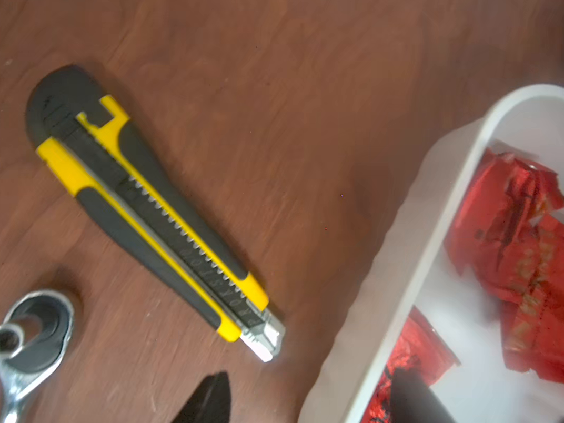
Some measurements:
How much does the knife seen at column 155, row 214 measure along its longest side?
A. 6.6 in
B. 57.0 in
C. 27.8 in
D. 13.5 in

A. 6.6 in

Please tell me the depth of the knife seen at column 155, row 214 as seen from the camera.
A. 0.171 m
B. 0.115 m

A. 0.171 m

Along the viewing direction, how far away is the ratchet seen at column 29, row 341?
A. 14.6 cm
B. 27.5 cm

A. 14.6 cm

